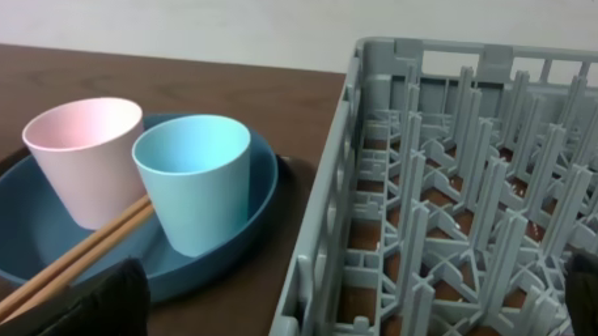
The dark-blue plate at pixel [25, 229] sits 304 millimetres from the camera.
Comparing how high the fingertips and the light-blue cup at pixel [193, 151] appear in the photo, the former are lower.
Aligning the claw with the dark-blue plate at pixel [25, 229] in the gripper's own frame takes 234 millimetres left and 115 millimetres down.
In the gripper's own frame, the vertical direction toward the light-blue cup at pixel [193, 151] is down.
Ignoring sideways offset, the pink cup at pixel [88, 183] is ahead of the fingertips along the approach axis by 180 millimetres.
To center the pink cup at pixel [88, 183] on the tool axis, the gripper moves 181 millimetres left and 79 millimetres down.
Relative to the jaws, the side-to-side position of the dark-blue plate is 234 millimetres left.
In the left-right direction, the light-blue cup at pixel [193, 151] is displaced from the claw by 116 millimetres left.
